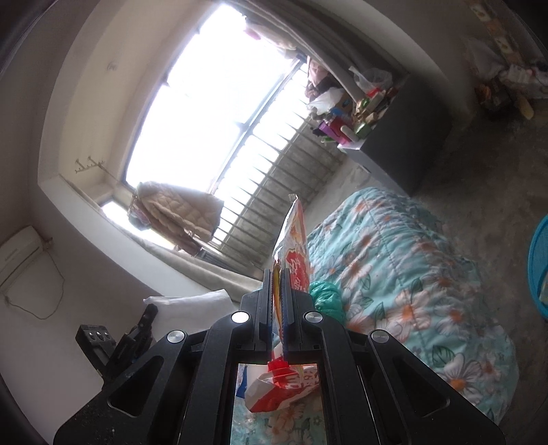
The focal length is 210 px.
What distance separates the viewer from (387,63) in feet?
2.729

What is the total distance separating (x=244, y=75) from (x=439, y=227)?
2357 millimetres

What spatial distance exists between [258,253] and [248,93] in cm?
193.8

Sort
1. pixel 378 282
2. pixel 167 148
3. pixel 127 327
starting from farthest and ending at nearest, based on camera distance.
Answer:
1. pixel 167 148
2. pixel 127 327
3. pixel 378 282

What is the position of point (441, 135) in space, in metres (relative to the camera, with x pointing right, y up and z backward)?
(0.868, 0.487, -0.804)

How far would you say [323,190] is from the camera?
7.148 feet

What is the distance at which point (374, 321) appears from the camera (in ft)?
0.789

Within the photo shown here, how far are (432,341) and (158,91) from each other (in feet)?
9.932

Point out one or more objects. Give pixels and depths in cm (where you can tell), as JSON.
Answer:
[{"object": "quilt", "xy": [411, 274], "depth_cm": 23.1}, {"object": "blue tub", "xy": [539, 267]}, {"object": "white sheet", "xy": [192, 301]}, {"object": "crumpled green plastic bag", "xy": [325, 298], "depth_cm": 30.6}, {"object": "snack bag", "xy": [296, 240]}]

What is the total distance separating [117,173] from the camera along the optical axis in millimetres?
2210

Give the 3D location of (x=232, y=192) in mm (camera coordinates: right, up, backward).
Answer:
(-547, 382, -2334)

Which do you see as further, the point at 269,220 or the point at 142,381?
the point at 269,220

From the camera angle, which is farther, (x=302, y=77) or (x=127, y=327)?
(x=302, y=77)

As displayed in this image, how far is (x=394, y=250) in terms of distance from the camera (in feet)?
0.912

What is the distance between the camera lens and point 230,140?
2186 millimetres

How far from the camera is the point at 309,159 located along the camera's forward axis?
85.06 inches

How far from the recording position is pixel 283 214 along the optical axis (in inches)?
96.03

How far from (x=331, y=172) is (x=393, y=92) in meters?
1.456
